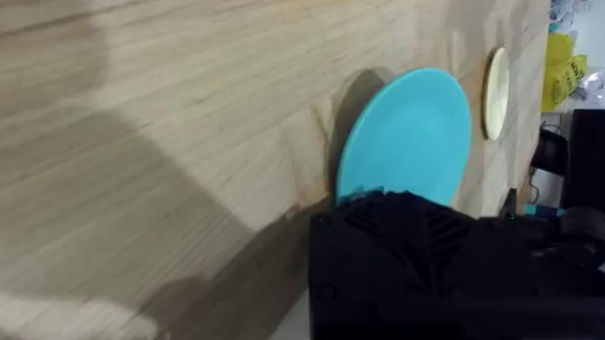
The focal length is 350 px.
How far is the surface at <558, 249> to the surface at <173, 161>? Roughly is fine.
=> 0.61 m
Find the distance between the surface at <173, 161> and the camera. Roughly is fine.
=> 0.11 m
What's the z-distance of the surface at <165, 317> from the camera? Roughly is fine.
=> 0.12 m
which one closer to camera, the surface at <319, 302> or the surface at <31, 64>?
=> The surface at <31, 64>
Find the distance between the surface at <558, 249> and the camera. Roughly is fine.
=> 0.53 m
Could you figure out which of the surface at <18, 137> and the surface at <507, 246> is farther away?
=> The surface at <507, 246>
